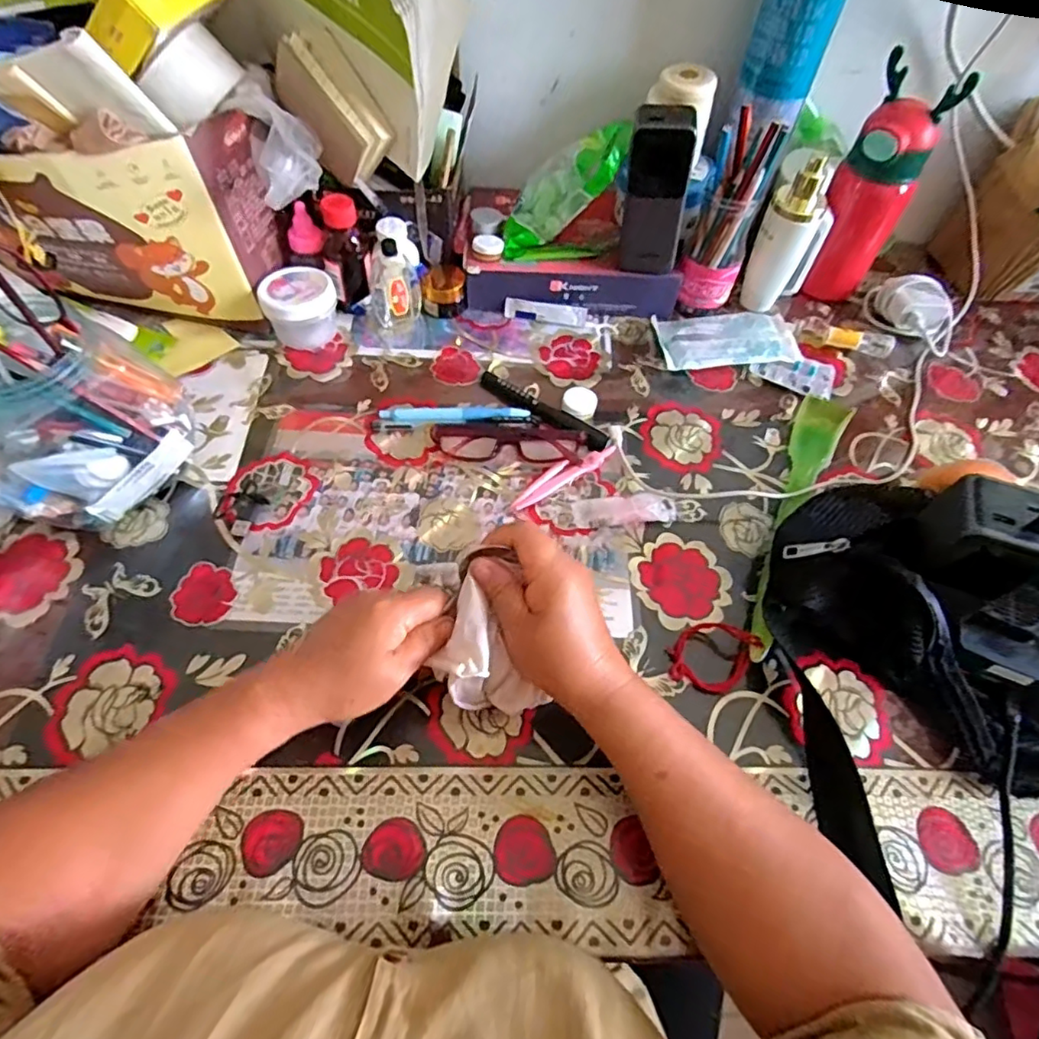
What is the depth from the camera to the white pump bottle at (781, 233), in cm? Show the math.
Edge pixels: (826, 155), (756, 312)
True size parallel to the image plane ≈ 17.0 cm
Apparent size = √((826 − 756)² + (312 − 155)²) = 172 px
Focal length ≈ 600 px
Depth = focal length × true size / apparent size = 600 × 17.0 / 172 = 59.3 cm
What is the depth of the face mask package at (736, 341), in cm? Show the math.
Edge pixels: (657, 345), (794, 334)
True size parallel to the image plane ≈ 13.8 cm
Apparent size = √((794 − 657)² + (345 − 334)²) = 137 px
Depth = focal length × true size / apparent size = 600 × 13.8 / 137 = 60.4 cm
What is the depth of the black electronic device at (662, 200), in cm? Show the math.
Edge pixels: (669, 105), (641, 273)
True size parallel to the image plane ≈ 15.6 cm
Apparent size = √((669 − 641)² + (273 − 105)²) = 170 px
Depth = focal length × true size / apparent size = 600 × 15.6 / 170 = 55.1 cm
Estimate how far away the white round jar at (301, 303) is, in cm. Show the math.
Edge pixels: (297, 266), (297, 350)
True size parallel to the image plane ≈ 8.1 cm
Apparent size = 350 − 266 = 84 px
Depth = focal length × true size / apparent size = 600 × 8.1 / 84 = 57.9 cm
